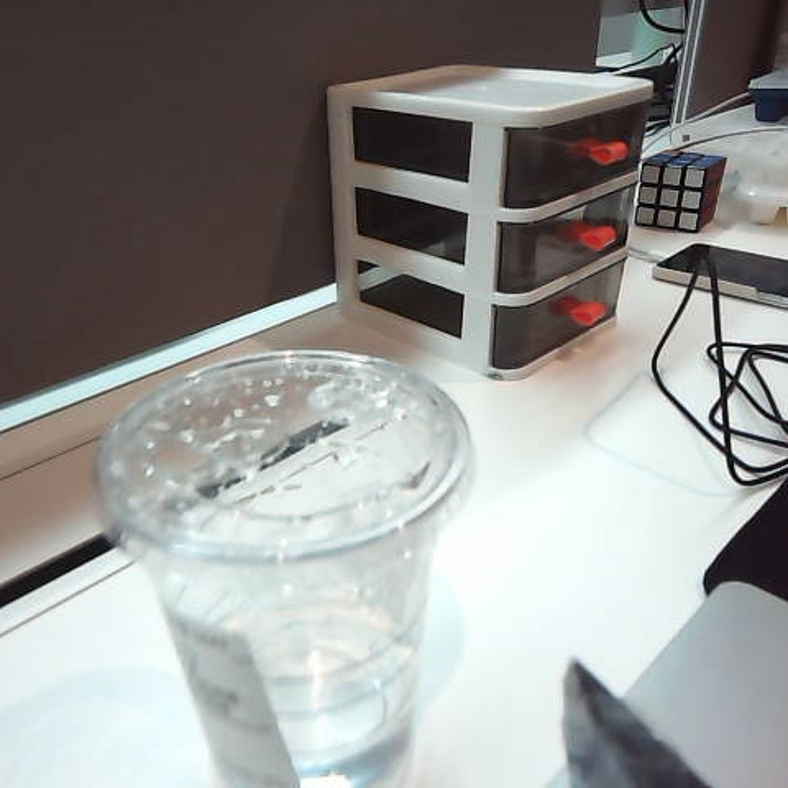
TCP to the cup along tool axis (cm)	7.4
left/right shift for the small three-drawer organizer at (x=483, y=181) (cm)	right: 8.4
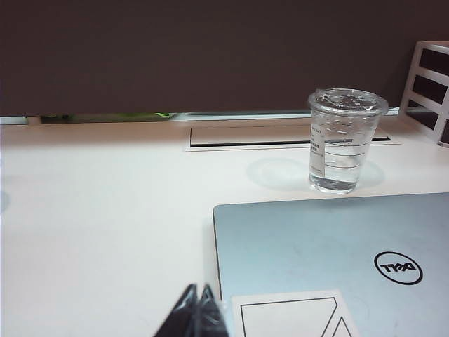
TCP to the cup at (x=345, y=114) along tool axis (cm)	28.9
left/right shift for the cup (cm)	right: 13.9
